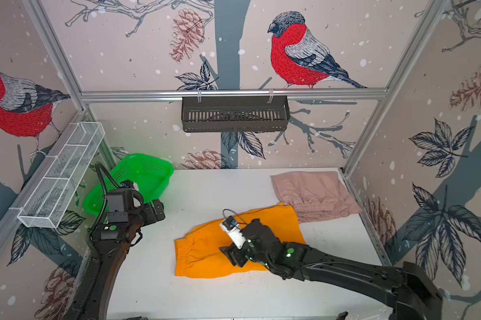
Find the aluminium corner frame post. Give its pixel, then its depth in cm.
(435, 8), 72.9 cm
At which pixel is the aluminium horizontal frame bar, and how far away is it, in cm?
(372, 94), 93.9 cm
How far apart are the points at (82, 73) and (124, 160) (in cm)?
40.2
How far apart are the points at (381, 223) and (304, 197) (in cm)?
32.3
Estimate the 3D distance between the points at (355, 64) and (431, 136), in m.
0.360
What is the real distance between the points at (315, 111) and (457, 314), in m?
0.815
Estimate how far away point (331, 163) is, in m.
1.218
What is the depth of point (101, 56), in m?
0.854
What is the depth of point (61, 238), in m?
0.856
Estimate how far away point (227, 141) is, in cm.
114.5
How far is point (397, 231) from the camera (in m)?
0.921
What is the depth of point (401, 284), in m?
0.463
